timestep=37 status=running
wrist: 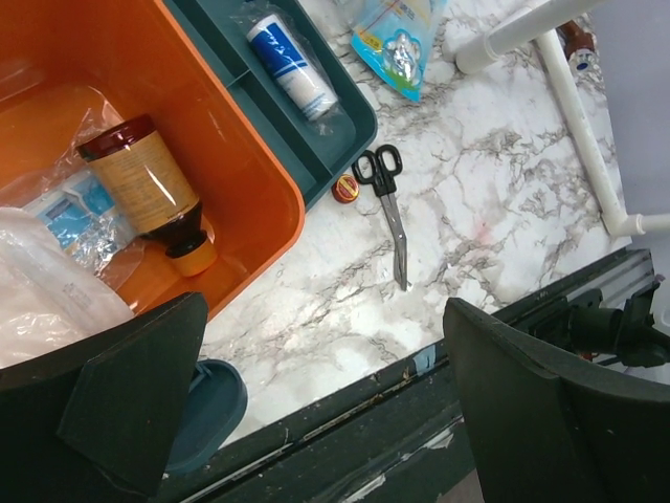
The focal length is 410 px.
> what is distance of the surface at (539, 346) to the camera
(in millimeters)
95
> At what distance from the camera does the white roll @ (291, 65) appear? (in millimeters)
326
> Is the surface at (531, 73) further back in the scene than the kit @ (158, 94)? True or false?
True
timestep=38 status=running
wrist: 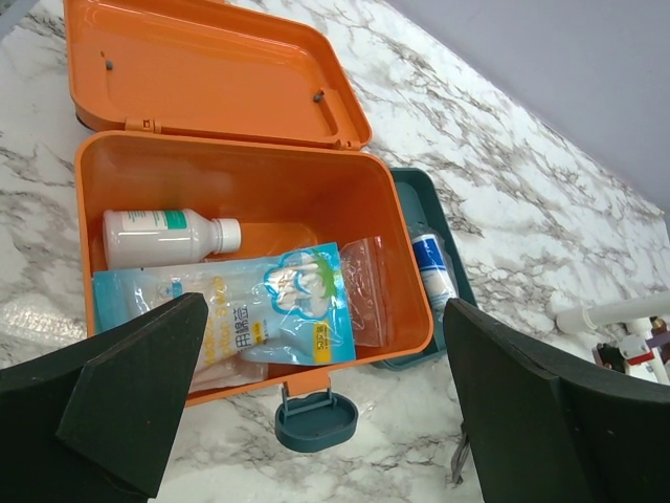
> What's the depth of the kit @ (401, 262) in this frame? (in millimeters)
320
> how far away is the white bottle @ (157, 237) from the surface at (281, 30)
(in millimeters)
229
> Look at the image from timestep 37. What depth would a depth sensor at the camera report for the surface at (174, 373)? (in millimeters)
122
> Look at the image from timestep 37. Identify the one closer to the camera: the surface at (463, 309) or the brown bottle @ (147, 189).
surface at (463, 309)
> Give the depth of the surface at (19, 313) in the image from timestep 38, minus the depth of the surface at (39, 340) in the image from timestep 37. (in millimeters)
64
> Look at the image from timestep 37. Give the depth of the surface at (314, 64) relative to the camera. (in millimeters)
336
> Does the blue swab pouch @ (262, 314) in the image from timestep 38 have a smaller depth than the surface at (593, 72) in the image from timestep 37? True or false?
True
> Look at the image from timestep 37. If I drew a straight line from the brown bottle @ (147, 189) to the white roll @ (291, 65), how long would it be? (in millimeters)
163
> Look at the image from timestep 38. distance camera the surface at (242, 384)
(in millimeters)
311
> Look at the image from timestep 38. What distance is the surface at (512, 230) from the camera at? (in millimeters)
604
